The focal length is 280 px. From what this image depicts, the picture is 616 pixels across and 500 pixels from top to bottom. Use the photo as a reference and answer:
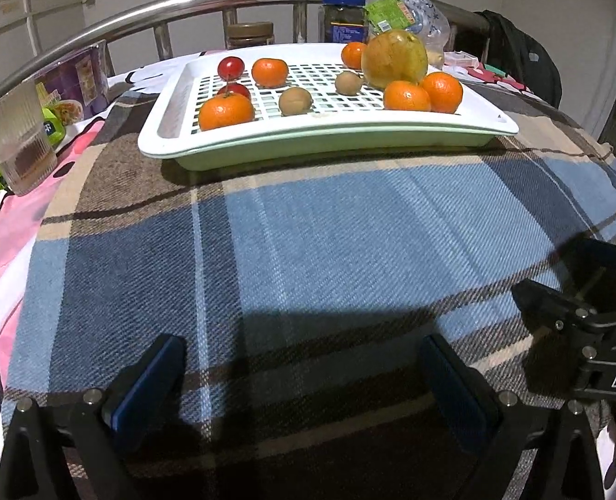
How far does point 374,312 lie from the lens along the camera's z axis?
122 mm

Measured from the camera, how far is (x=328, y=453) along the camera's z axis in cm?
8.4

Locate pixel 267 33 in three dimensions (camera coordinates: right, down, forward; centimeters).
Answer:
(-5.6, -31.4, 32.1)

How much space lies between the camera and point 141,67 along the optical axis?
42.9 cm

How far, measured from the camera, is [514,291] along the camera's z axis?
0.128 metres

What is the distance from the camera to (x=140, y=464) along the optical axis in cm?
7.2

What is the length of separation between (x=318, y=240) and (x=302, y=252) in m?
0.012

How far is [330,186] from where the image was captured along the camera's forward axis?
0.172 meters

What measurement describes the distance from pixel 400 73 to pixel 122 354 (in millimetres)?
310

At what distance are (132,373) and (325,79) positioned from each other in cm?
31.6

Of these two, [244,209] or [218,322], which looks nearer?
[218,322]

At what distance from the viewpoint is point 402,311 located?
122 mm

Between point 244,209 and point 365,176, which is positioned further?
point 365,176

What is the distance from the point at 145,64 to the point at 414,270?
0.634 metres

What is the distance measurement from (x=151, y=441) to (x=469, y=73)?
0.698 m

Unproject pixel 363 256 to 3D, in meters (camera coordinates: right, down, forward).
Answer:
(0.028, 0.003, 0.140)

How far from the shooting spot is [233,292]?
0.125 m

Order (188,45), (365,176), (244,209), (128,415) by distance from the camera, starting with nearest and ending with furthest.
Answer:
1. (128,415)
2. (244,209)
3. (365,176)
4. (188,45)

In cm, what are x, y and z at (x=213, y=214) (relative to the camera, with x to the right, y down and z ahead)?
(-5.4, -2.1, 15.5)

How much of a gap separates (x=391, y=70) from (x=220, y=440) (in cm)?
31.0

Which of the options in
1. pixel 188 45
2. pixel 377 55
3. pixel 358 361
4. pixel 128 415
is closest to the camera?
pixel 128 415

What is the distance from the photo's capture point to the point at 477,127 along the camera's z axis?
6.86 inches

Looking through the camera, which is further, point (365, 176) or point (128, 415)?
point (365, 176)
